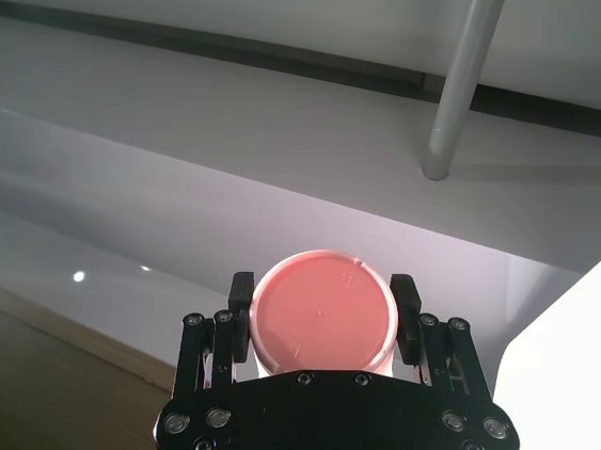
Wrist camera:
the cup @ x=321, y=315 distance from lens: 147 mm.
